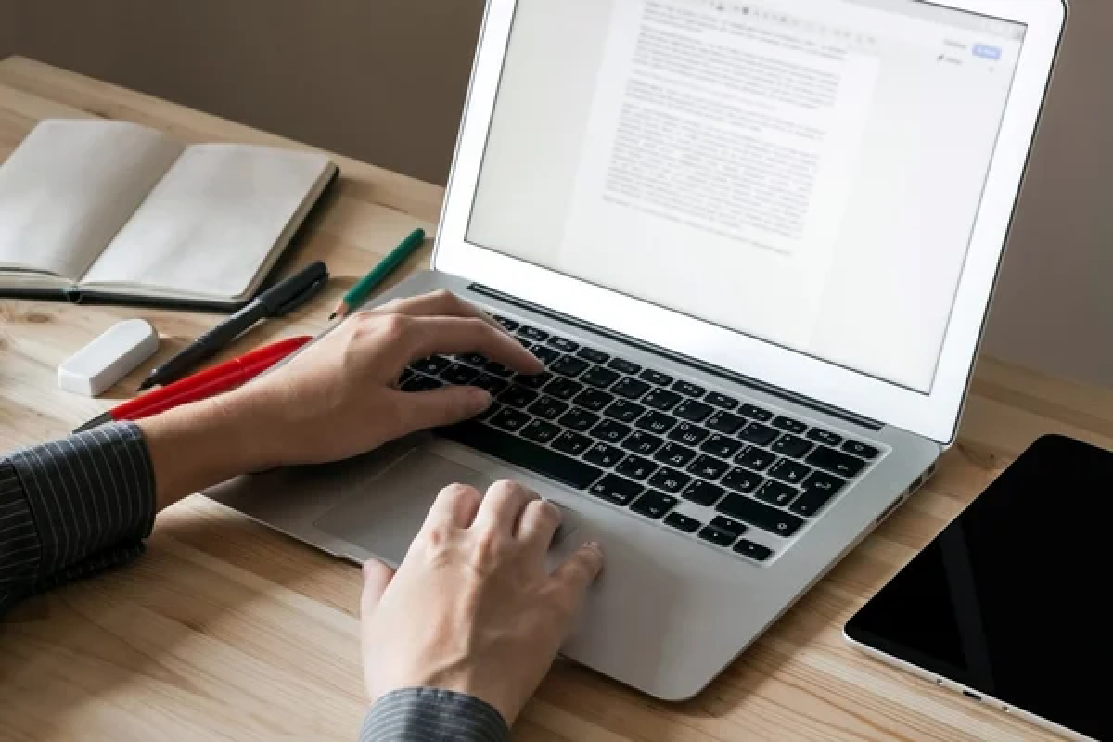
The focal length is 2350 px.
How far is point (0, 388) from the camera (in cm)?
123.1
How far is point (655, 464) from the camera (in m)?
1.168
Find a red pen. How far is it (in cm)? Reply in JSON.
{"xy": [201, 384], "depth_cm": 122.6}
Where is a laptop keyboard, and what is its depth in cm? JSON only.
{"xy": [653, 440], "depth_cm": 118.5}
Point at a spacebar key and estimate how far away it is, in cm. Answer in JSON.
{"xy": [524, 453], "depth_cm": 118.1}
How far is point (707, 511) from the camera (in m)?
1.138
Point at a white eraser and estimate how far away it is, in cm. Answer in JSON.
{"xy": [108, 358], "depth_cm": 124.5}
